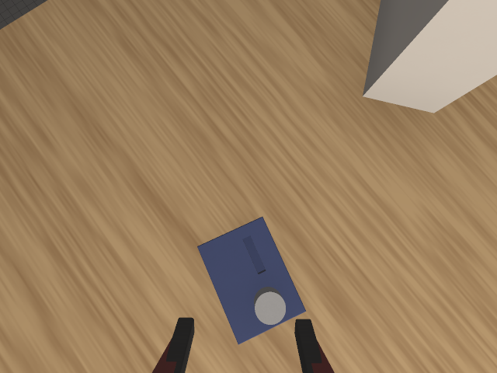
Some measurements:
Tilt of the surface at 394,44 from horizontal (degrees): 90
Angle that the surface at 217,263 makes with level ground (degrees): 0
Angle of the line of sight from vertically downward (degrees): 9
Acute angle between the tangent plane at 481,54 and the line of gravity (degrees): 0
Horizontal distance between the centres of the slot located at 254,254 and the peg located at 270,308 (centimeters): 3
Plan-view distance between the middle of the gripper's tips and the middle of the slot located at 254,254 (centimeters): 3
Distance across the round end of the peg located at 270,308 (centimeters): 2
